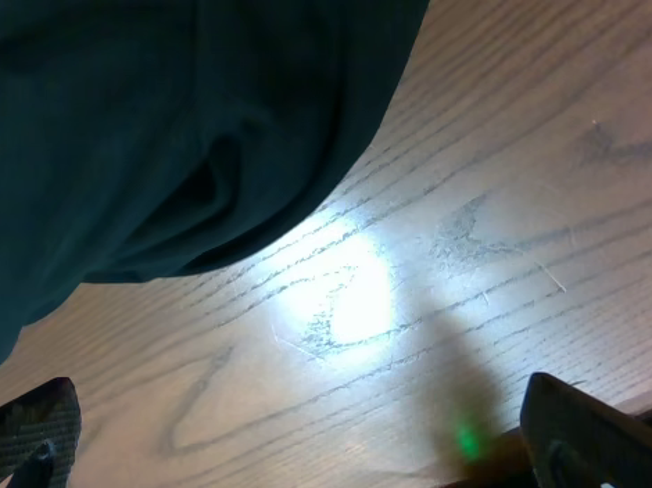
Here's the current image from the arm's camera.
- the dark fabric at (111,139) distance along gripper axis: 0.128 m
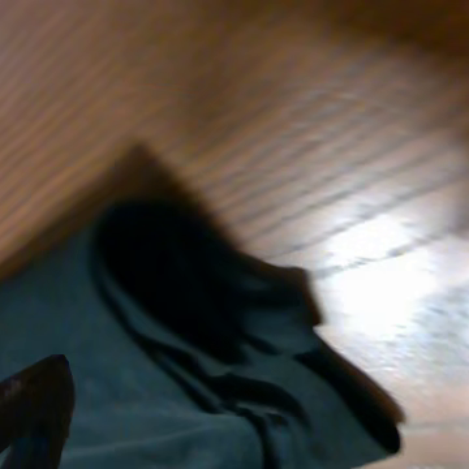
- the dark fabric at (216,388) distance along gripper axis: 0.055 m
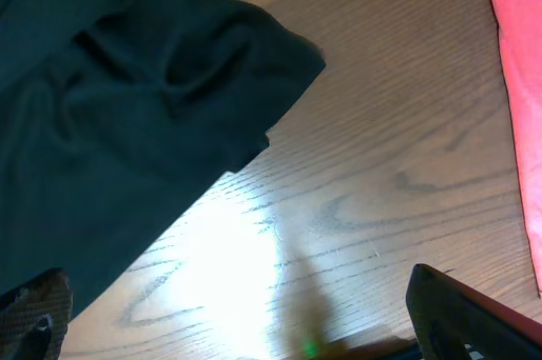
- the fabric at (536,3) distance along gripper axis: 0.224 m
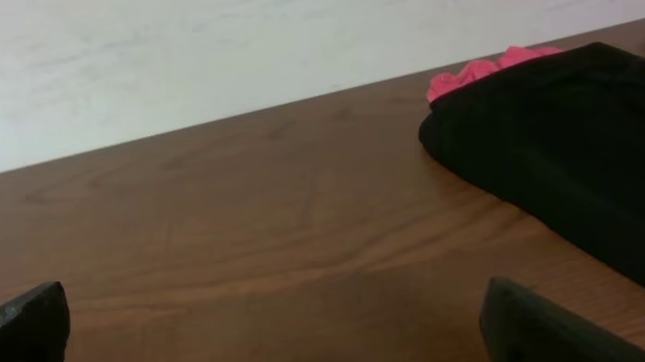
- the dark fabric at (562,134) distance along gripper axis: 0.274 m
